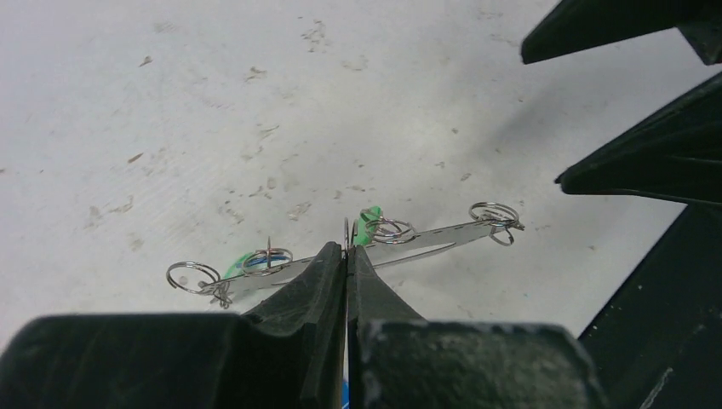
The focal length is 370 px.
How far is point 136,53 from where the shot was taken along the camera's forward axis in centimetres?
32.5

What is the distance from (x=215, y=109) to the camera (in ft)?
1.043

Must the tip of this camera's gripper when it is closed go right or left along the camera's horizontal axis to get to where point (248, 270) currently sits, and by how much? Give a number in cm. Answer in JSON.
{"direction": "left", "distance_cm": 8.0}

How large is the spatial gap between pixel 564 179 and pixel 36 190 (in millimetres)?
363

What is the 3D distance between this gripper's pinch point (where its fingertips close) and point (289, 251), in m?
0.150

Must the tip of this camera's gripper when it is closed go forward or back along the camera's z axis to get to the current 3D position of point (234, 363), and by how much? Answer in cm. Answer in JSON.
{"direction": "back", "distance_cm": 11.3}

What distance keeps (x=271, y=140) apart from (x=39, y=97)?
0.640 ft

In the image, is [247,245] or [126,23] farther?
[126,23]

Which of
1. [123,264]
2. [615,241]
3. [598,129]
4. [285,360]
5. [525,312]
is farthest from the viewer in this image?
[598,129]

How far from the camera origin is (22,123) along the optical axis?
296 mm

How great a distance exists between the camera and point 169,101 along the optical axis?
0.315 m

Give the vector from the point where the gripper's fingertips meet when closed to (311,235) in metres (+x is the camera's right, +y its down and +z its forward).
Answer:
(-0.033, 0.004, 0.146)

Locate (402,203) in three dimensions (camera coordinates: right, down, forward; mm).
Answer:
(36, -5, 311)

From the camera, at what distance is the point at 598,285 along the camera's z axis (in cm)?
30.9

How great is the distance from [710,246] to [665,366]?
0.399 ft

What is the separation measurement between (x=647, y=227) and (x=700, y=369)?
0.392 ft

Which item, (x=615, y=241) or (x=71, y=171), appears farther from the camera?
(x=615, y=241)

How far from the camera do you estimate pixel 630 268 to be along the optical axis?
0.316 m

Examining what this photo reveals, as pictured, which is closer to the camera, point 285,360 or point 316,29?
point 285,360

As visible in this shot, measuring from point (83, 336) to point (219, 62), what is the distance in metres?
0.347

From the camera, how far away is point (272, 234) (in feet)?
0.961

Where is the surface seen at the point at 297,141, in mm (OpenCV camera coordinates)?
(-53, -59, 317)

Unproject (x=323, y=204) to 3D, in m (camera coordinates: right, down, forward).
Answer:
(-0.029, -0.004, 0.304)

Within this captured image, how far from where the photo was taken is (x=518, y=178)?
1.079 feet

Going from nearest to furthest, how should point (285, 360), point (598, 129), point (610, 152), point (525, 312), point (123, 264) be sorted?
point (285, 360) < point (610, 152) < point (123, 264) < point (525, 312) < point (598, 129)

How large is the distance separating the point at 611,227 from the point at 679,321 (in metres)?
0.091

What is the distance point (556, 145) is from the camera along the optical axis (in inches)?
13.50
